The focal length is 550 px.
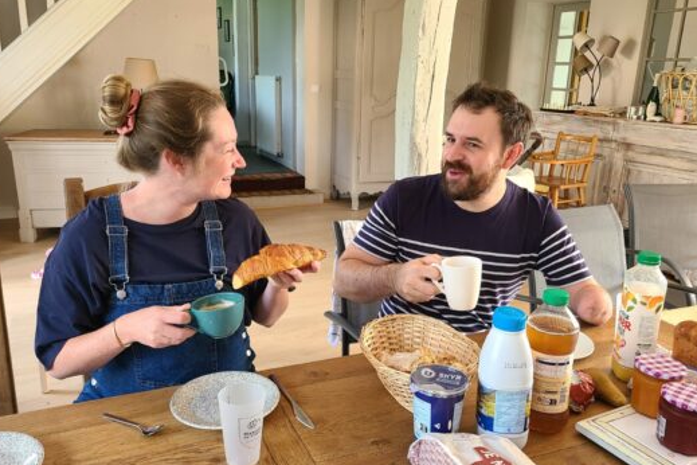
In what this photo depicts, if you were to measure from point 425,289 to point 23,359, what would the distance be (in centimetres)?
231

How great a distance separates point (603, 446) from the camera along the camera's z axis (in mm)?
942

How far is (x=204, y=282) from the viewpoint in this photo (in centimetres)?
129

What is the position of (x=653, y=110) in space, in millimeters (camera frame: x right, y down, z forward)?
(2239, -892, 4118)

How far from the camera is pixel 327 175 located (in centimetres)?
626

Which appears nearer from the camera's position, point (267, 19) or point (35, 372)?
point (35, 372)

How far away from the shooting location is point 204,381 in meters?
1.08

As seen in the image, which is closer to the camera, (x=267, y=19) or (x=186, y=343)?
(x=186, y=343)

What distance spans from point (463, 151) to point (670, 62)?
3.86 m

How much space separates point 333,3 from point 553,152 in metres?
2.79

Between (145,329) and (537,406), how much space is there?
72 centimetres

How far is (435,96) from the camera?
301 centimetres

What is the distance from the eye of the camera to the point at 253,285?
1.46 meters

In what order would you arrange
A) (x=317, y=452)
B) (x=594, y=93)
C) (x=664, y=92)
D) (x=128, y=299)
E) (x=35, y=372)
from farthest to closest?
1. (x=594, y=93)
2. (x=664, y=92)
3. (x=35, y=372)
4. (x=128, y=299)
5. (x=317, y=452)

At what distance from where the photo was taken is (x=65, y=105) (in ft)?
16.3

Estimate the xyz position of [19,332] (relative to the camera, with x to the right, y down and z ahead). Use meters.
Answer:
(-1.77, 0.54, 2.94)

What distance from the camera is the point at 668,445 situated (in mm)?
919

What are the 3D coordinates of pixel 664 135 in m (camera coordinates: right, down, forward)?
(2.22, -0.69, 3.95)

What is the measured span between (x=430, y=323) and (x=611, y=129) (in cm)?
383

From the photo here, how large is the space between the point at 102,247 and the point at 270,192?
184 inches

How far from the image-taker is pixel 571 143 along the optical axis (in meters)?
4.77

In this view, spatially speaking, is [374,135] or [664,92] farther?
[374,135]

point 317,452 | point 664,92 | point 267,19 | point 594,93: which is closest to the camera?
point 317,452
